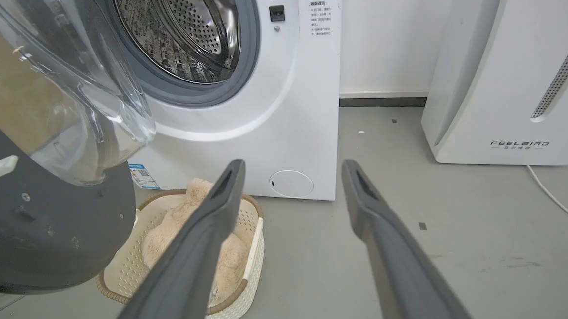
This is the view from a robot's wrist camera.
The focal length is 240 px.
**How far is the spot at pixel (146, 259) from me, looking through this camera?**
0.513 metres.

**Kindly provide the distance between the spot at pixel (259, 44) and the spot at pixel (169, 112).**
0.272 metres.

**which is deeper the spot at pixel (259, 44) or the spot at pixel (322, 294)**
The spot at pixel (322, 294).

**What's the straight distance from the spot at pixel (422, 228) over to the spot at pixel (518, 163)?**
0.368 metres.

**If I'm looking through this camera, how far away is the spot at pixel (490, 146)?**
0.629 metres.

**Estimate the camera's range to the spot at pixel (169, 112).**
0.545 metres.

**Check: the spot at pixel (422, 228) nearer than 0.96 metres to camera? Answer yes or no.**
Yes.

